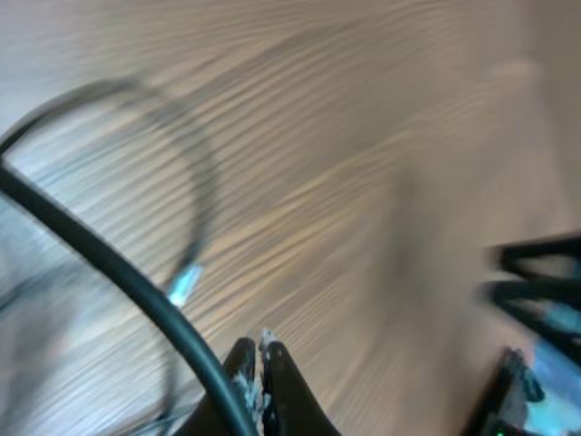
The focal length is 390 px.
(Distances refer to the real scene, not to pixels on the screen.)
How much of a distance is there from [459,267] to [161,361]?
395mm

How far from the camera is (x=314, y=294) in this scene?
33.3 centimetres

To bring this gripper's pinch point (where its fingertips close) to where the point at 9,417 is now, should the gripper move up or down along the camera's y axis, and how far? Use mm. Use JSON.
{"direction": "down", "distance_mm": 66}

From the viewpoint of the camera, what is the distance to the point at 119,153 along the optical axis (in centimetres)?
23.1

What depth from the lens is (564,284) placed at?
0.258 meters

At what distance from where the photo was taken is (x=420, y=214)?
1.489 feet

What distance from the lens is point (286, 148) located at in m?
0.323

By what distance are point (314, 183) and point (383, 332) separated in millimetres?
168

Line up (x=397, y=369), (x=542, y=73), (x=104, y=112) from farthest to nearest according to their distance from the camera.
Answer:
(x=542, y=73), (x=397, y=369), (x=104, y=112)

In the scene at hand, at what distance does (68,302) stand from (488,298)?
0.894 ft

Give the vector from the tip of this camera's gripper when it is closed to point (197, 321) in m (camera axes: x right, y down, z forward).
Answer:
(-0.055, 0.035, 0.165)

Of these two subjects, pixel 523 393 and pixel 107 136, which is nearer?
pixel 107 136

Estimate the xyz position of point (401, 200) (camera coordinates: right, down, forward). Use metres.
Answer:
(0.117, -0.019, 0.430)

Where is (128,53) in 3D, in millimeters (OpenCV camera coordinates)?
(-102, -103, 239)

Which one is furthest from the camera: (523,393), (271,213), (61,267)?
(523,393)

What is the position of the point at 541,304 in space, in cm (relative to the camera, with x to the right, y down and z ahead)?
(16.8, 5.8, 27.3)

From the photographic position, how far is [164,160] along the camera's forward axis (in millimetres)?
251

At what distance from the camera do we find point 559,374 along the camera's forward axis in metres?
1.007

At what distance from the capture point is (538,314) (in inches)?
10.72

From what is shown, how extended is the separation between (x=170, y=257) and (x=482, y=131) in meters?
0.501

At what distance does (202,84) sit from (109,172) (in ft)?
0.308

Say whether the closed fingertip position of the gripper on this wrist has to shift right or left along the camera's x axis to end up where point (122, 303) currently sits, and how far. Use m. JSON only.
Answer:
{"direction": "left", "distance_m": 0.093}

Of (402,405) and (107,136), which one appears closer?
(107,136)

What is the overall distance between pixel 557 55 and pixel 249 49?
0.695 m

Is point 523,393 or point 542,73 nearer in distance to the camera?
point 523,393

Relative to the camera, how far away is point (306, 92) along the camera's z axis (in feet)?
1.125

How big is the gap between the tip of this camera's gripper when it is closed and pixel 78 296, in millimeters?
161
